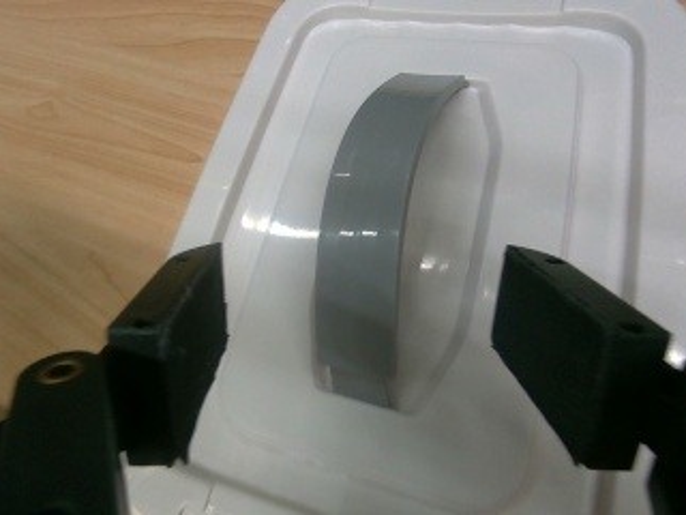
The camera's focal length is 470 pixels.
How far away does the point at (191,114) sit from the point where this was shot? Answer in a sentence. The camera sees the point at (191,114) at a depth of 212 millimeters.
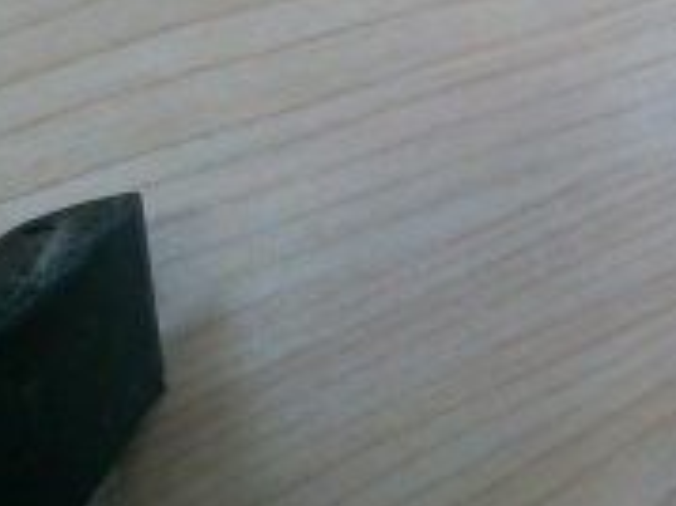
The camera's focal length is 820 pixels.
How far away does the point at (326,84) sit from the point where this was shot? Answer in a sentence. The camera sees the point at (326,84) at a depth of 115 millimeters.
